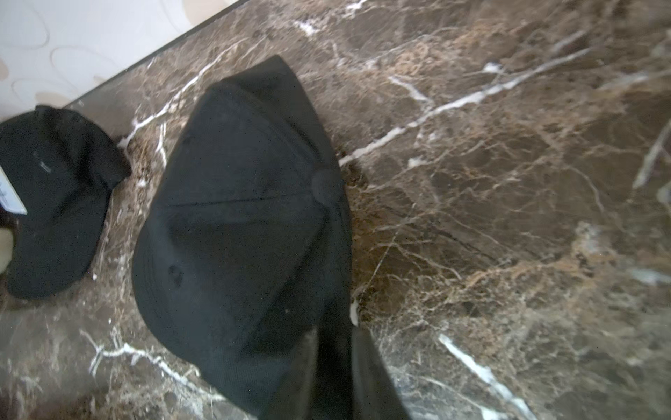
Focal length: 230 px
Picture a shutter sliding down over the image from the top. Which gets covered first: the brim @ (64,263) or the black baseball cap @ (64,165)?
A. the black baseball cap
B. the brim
A
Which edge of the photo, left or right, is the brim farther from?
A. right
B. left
A
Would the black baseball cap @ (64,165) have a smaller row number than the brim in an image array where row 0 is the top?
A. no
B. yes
B
